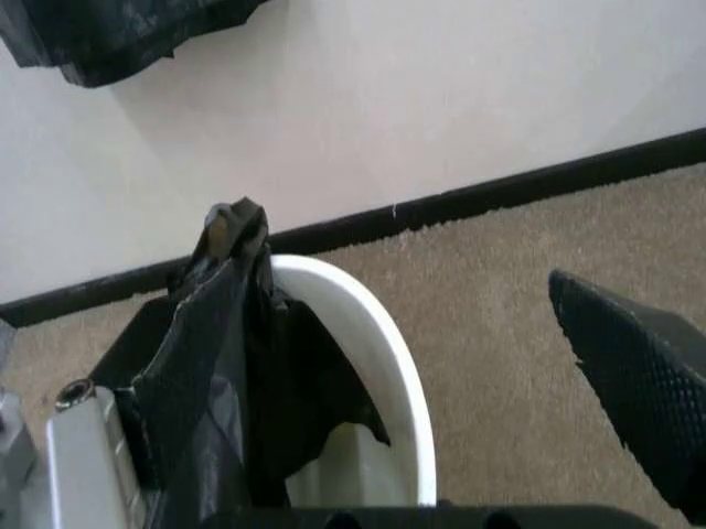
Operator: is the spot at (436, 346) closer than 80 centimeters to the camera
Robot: Yes.
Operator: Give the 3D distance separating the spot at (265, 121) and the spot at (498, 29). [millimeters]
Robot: approx 315 millimeters
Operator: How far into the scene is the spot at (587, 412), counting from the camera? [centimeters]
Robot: 45.9 centimeters or so.
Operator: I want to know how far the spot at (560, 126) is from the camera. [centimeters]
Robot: Its depth is about 53.4 centimeters.
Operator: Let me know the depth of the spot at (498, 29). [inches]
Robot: I'd estimate 17.2 inches.
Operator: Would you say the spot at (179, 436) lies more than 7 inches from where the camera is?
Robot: No.
